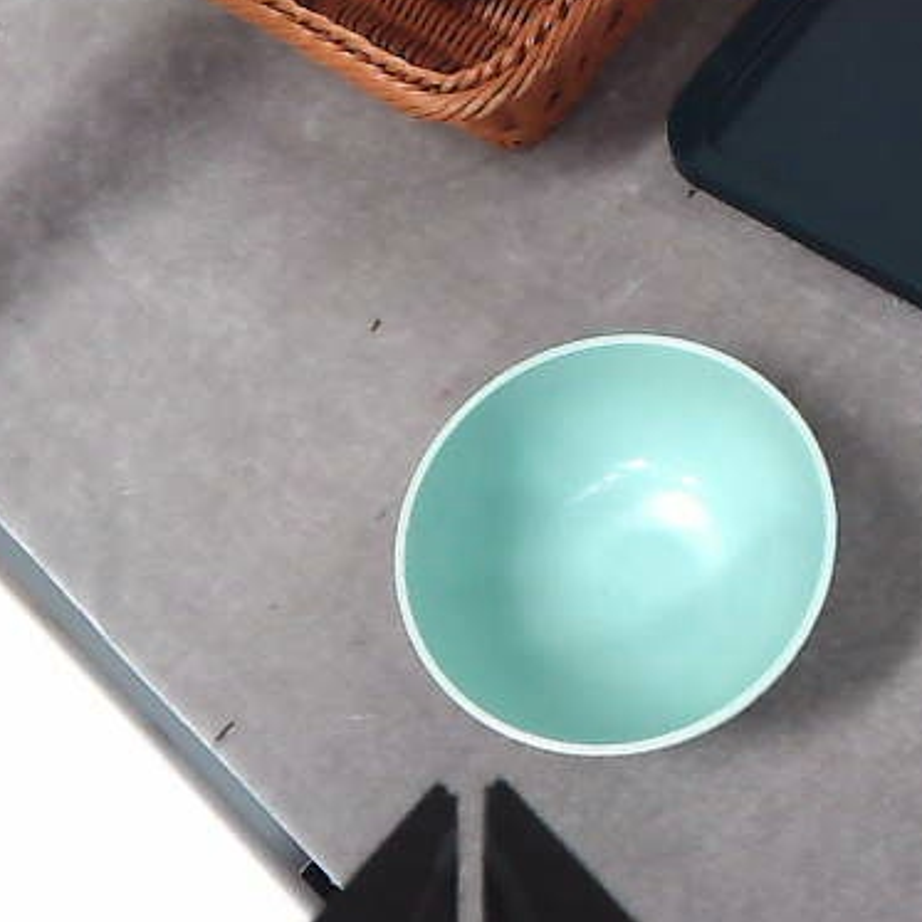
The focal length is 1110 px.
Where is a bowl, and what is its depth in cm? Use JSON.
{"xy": [616, 545], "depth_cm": 35.3}
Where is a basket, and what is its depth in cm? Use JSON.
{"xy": [448, 25], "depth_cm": 44.2}
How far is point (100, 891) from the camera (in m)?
0.374
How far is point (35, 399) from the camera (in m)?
0.459
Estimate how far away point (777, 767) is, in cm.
31.8
